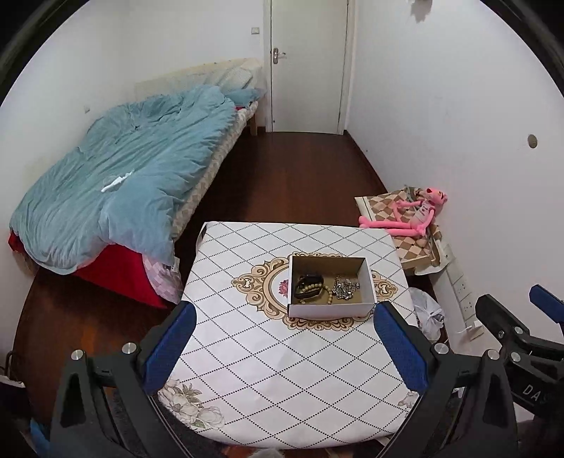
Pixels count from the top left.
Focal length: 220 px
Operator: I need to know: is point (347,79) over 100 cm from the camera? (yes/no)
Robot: Yes.
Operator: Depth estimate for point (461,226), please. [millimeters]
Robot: 680 mm.
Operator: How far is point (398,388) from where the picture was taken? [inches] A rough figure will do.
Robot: 13 in, roughly.
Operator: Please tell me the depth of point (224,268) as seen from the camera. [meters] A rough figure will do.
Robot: Looks like 0.53 m.
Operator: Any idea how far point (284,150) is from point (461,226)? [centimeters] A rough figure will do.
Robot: Roughly 172 cm.
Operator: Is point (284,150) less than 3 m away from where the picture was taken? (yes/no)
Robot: Yes.
